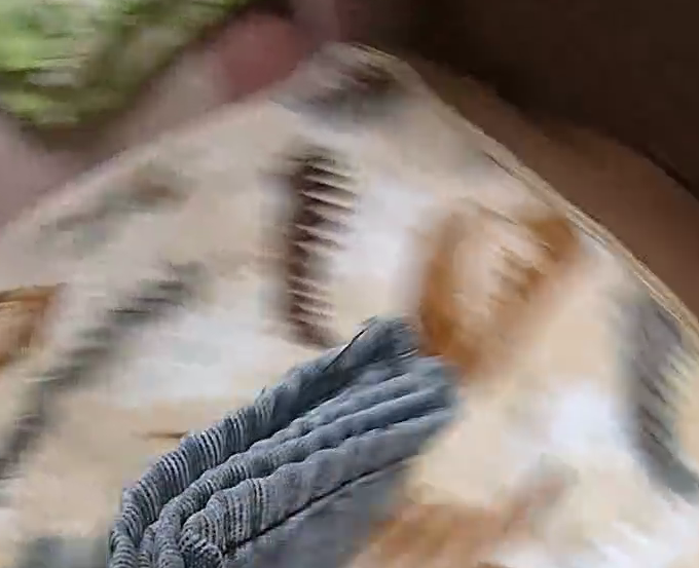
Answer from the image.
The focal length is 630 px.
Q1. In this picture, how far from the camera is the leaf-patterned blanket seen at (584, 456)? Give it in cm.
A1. 27.2 cm.

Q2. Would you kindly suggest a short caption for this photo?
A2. Folded ribbed cloth on patterned fabric

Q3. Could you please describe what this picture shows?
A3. A folded, ribbed blue-grey cloth item is in front of a motion-blurred pale fabric with brown, grey and orange markings, with some green visible in the top left corner.

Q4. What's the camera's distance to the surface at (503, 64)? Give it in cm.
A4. 58.7 cm.

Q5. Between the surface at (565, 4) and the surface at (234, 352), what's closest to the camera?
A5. The surface at (234, 352).

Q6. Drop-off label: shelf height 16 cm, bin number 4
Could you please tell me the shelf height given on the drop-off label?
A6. The shelf height on the label is 16 cm.

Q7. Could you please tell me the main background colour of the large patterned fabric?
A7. Cream or beige

